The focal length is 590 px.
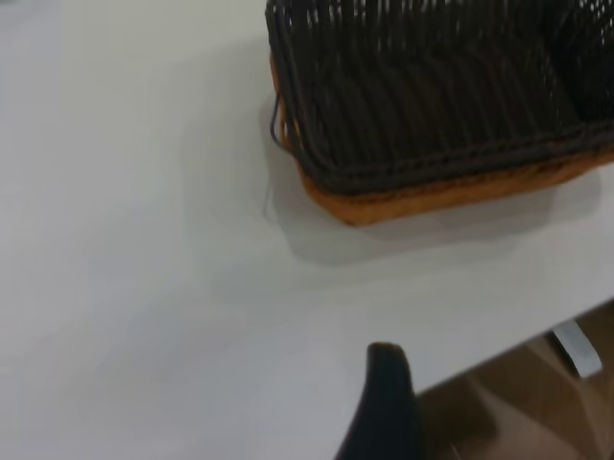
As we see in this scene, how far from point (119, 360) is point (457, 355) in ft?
0.929

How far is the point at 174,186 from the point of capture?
1.850 ft

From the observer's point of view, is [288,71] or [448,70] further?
[448,70]

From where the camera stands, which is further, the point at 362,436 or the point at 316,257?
the point at 316,257

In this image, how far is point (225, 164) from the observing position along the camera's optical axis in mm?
577

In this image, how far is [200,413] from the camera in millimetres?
472

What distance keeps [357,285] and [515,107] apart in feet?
0.757

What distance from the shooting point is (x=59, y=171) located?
56.6cm

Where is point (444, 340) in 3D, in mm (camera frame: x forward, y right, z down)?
(509, 113, 90)

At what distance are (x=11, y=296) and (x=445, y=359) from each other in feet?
1.231

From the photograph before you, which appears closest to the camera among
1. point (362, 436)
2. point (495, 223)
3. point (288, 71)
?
point (362, 436)

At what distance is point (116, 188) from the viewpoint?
560 millimetres

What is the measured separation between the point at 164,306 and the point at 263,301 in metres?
0.085

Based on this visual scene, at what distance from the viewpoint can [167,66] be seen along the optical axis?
0.628 metres

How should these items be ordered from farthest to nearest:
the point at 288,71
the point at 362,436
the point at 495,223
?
the point at 495,223
the point at 288,71
the point at 362,436

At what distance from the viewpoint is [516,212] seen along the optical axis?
22.47 inches

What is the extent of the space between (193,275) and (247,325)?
6.8 cm

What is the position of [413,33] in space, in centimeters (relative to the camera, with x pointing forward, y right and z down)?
(56.9, 9.7, -19.7)

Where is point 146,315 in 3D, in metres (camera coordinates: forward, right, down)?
(0.506, -0.143, 0.068)

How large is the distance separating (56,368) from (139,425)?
0.085 m

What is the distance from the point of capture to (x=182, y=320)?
0.506m

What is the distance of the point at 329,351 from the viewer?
499 mm
